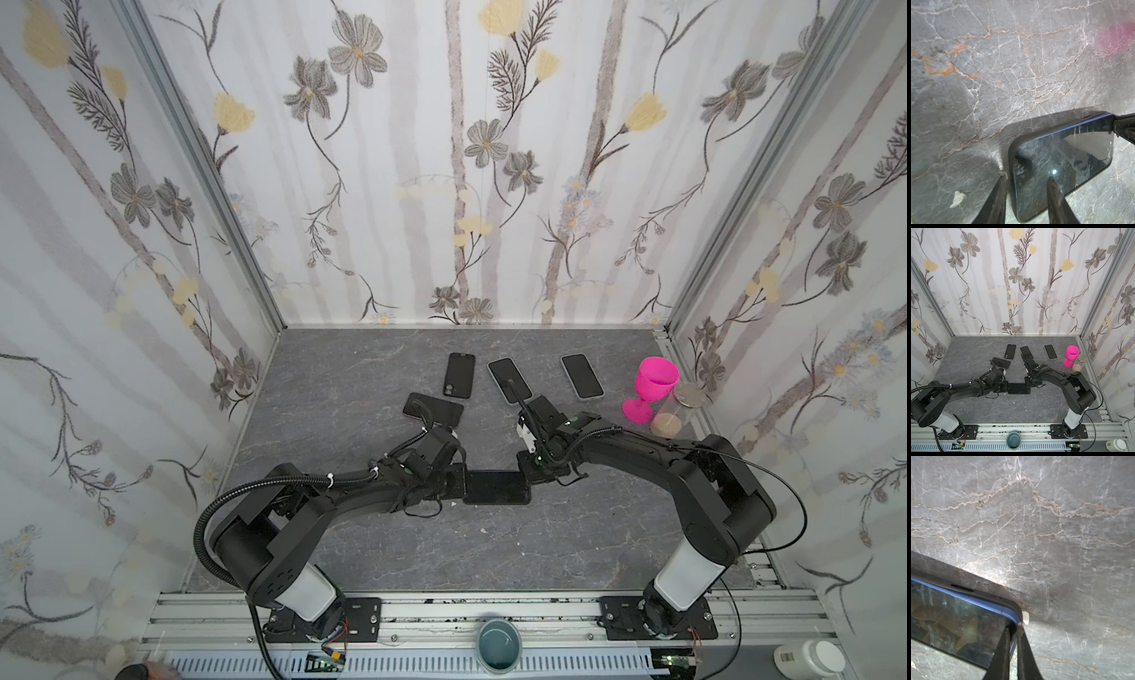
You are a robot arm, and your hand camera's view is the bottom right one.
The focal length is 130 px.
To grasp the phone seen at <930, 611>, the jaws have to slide left.
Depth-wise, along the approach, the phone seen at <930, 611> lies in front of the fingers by 0.020 m.
